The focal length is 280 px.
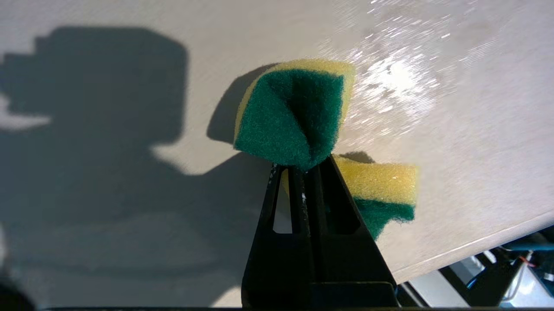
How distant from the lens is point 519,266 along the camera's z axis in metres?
0.456

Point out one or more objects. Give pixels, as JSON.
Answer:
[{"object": "sponge", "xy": [294, 116]}, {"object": "board", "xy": [455, 151]}]

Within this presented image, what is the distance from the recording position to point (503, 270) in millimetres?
457
